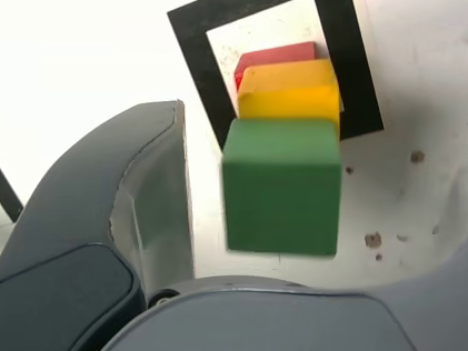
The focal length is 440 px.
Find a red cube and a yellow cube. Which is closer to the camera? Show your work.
Red cube: pixel (298, 51), depth: about 23.4 cm
Yellow cube: pixel (298, 90), depth: about 17.2 cm
Depths: 17.2 < 23.4
Answer: yellow cube
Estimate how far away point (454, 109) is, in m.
0.238
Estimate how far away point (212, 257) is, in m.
0.322
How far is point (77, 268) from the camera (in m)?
0.070
